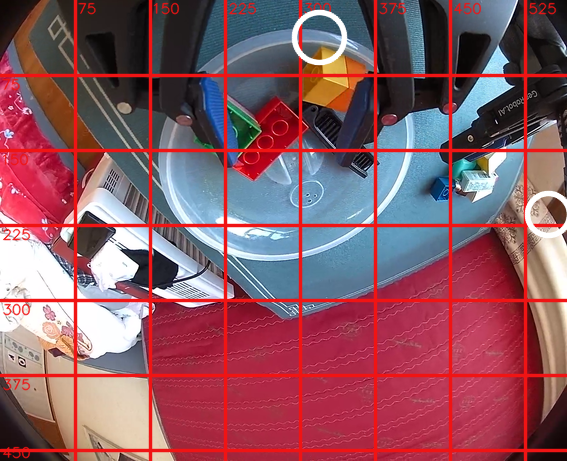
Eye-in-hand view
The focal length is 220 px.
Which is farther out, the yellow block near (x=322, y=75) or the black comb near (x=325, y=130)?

the black comb

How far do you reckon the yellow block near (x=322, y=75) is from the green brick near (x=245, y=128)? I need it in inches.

2.4 inches

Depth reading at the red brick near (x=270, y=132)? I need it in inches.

6.0 inches

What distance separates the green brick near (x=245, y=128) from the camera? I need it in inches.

5.4 inches

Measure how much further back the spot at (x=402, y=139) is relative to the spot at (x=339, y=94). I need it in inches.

1.9 inches

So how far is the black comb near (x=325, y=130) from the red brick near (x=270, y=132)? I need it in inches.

1.8 inches

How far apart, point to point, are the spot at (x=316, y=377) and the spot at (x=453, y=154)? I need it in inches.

27.1 inches

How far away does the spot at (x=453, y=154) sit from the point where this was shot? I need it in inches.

5.4 inches

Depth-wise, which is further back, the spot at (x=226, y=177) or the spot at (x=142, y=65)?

the spot at (x=226, y=177)

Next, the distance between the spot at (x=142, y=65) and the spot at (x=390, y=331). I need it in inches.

29.4 inches

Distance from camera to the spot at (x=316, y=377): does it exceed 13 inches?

yep

